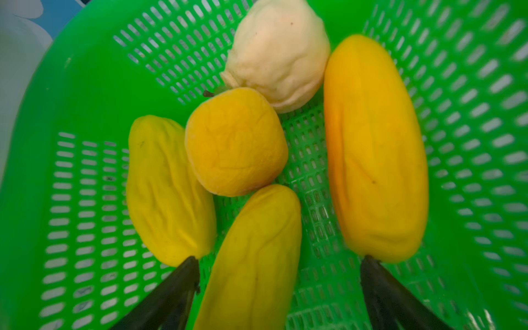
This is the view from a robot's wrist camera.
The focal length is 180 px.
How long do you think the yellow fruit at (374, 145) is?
roughly 0.119 meters
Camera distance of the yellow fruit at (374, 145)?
roughly 0.095 meters
